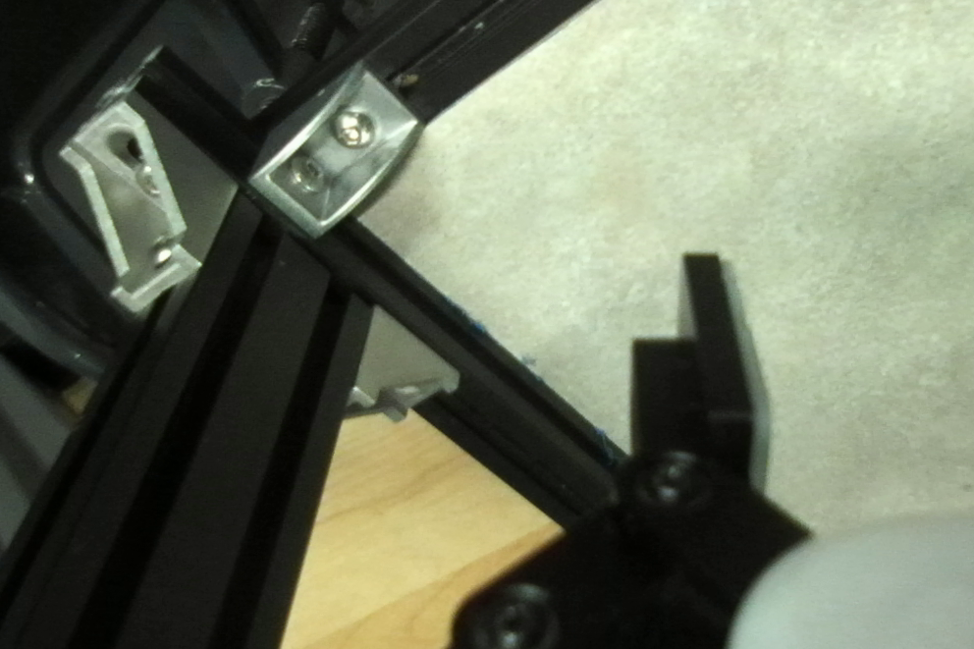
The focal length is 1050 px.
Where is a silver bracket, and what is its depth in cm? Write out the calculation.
Pixel: (337, 148)
Opposite edges: (277, 207), (391, 93)
Apparent span = √((391 − 277)² + (207 − 93)²) = 161 px
Physical span ≈ 3.4 cm
Distance = focal length × physical span ÷ apparent span = 1050 × 3.4 ÷ 161 = 22.2 cm
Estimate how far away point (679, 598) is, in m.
0.10
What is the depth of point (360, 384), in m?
0.22
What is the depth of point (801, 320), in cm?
26.7
